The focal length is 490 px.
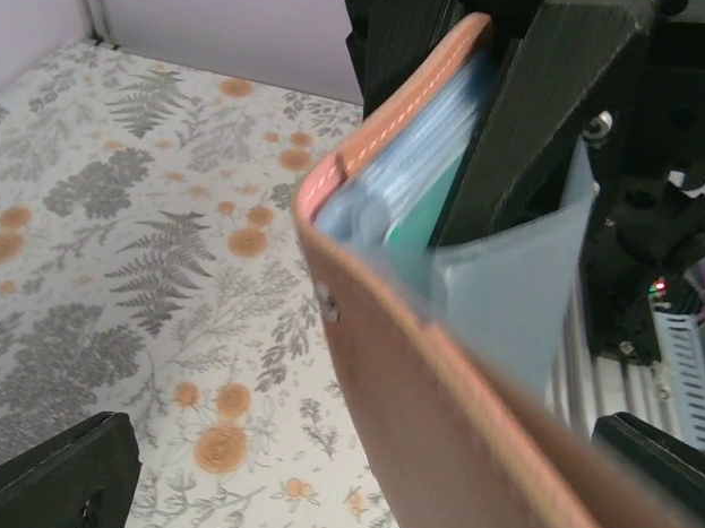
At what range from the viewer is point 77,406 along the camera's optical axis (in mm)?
393

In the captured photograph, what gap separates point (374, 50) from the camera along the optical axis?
0.113m

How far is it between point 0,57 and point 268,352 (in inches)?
21.24

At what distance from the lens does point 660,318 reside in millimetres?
515

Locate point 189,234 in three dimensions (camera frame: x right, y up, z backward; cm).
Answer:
(-17.2, 3.1, -51.8)

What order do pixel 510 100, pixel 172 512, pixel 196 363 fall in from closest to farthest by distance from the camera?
pixel 510 100, pixel 172 512, pixel 196 363

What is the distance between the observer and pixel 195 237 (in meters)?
0.516

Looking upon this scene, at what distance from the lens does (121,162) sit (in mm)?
574

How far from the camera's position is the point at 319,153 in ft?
2.057

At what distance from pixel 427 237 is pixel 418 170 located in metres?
0.014

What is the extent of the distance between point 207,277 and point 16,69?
44.2 centimetres

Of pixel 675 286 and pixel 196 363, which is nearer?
pixel 196 363

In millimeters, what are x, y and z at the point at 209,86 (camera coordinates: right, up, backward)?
(-201, 251, -690)

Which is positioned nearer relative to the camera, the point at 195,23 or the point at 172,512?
the point at 172,512

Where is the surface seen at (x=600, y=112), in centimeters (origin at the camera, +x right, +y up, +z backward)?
(4.9, 3.0, -9.6)

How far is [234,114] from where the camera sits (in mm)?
655

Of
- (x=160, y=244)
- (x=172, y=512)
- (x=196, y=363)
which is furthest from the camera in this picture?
(x=160, y=244)

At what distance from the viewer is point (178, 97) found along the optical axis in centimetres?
66.4

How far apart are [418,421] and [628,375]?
1.599ft

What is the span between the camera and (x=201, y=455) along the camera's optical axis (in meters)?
0.381

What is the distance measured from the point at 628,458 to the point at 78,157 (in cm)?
63.1

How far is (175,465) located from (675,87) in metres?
0.389

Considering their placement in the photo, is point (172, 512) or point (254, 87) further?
point (254, 87)
